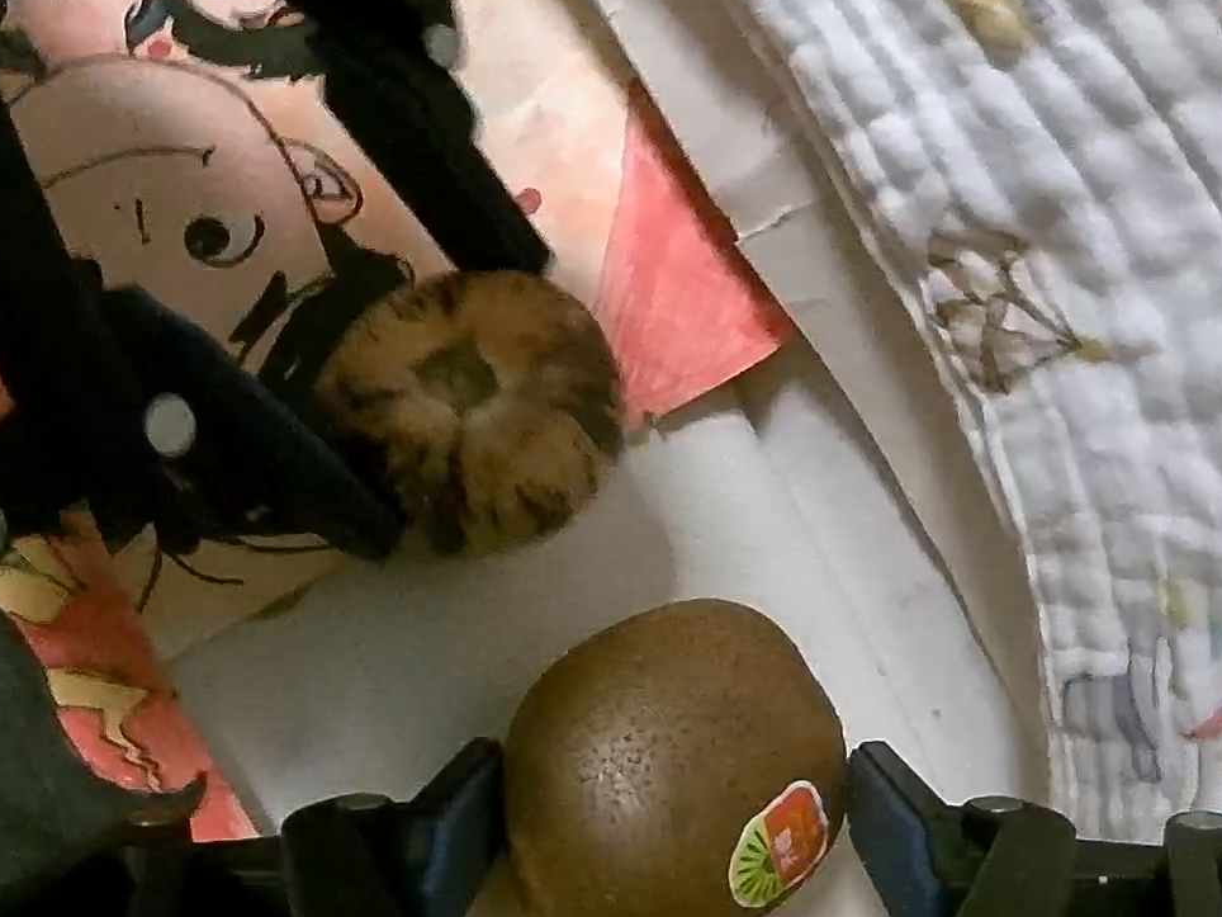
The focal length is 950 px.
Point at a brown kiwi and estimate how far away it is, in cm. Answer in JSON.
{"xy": [680, 751], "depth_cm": 13.8}
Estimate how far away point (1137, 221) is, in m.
0.131
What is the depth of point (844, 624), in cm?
22.3
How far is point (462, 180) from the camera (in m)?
0.140
